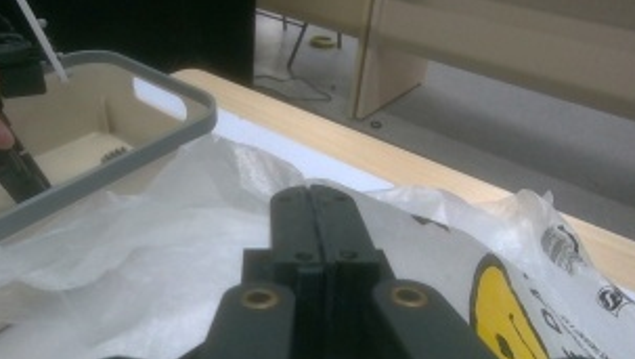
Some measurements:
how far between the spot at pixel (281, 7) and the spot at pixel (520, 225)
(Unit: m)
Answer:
approx. 1.784 metres
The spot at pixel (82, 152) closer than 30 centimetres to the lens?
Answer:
nope
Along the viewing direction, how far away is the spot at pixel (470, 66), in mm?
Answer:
approx. 1630 millimetres
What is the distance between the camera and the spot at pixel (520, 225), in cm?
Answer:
approx. 35.7 centimetres
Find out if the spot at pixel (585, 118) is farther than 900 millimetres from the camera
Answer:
yep
